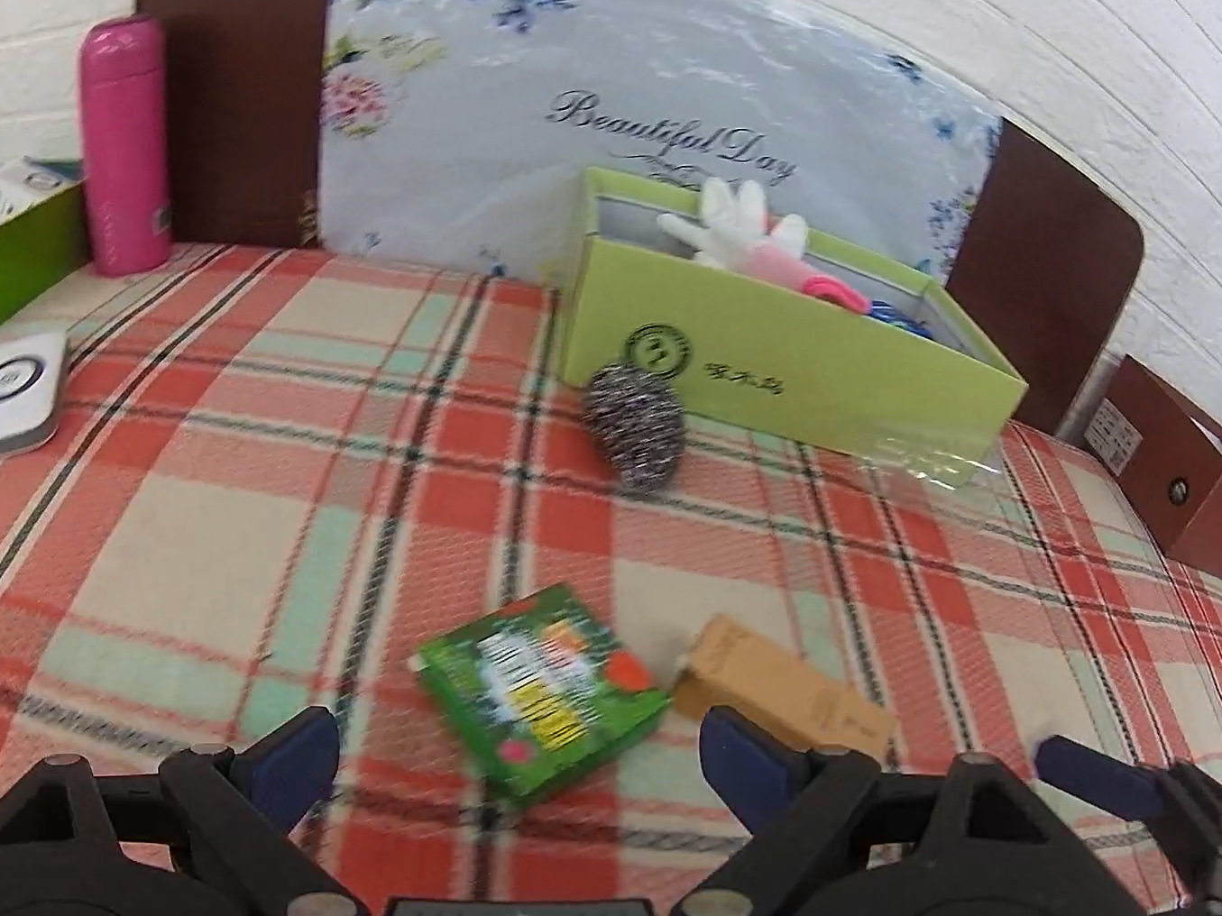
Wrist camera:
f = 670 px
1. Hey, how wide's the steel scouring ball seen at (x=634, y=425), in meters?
0.043 m.
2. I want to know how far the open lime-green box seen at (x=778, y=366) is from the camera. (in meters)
0.330 m.
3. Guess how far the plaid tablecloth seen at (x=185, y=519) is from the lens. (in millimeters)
249 mm.
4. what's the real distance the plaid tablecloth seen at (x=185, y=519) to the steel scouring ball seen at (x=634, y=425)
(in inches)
7.7 in.
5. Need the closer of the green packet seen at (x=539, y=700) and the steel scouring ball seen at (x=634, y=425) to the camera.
The green packet.
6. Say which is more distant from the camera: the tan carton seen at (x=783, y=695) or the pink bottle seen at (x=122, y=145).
The pink bottle.
